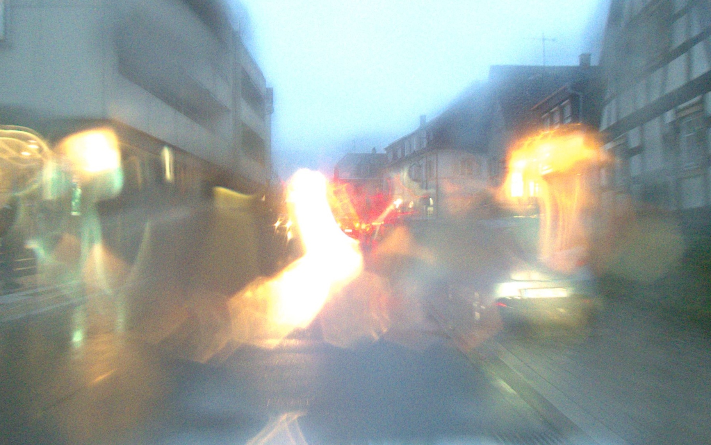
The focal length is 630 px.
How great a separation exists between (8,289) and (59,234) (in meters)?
6.18

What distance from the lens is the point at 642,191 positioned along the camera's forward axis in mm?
15333

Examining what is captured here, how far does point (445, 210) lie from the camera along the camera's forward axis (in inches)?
2255

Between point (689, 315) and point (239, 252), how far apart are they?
20914 millimetres

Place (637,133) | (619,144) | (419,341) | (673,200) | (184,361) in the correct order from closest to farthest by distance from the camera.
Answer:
(184,361)
(419,341)
(673,200)
(637,133)
(619,144)

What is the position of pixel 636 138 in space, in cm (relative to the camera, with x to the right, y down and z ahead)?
(696, -199, 1560)

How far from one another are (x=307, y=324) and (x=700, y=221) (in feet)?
26.7

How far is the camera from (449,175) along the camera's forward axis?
57399 millimetres

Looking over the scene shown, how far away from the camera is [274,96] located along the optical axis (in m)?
51.5

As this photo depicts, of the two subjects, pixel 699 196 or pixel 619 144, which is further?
pixel 619 144

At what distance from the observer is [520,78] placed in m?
38.2

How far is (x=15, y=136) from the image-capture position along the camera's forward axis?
17.6 m

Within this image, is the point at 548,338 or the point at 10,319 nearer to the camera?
the point at 548,338

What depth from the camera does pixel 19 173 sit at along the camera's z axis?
58.1 feet

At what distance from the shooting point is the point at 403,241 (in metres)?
24.2

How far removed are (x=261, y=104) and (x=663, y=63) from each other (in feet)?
114

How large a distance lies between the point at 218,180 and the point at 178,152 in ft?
28.1

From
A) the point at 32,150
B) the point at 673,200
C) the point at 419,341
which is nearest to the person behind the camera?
the point at 419,341

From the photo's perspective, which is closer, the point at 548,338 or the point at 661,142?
the point at 548,338

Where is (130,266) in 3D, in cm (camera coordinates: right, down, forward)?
(-663, 124, 1861)

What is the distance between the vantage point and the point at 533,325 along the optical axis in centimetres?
865

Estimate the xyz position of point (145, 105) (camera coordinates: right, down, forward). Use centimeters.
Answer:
(-663, -350, 1983)

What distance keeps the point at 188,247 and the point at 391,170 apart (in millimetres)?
46901
